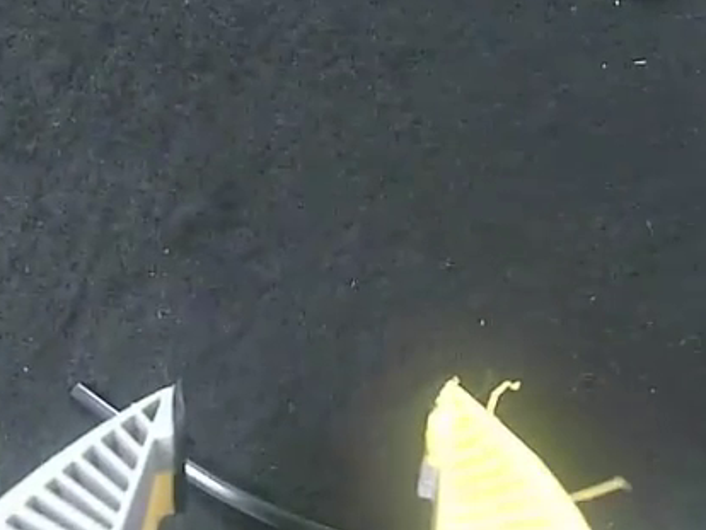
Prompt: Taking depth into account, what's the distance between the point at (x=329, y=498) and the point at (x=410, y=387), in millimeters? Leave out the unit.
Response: 37

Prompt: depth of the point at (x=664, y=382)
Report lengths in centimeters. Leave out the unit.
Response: 22.1

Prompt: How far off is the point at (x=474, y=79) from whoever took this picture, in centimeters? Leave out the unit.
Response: 26.0

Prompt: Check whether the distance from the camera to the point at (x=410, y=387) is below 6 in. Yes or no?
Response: No.

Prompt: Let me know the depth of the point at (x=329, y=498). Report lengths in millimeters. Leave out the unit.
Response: 187

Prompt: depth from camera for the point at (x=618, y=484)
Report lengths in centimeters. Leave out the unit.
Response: 20.5

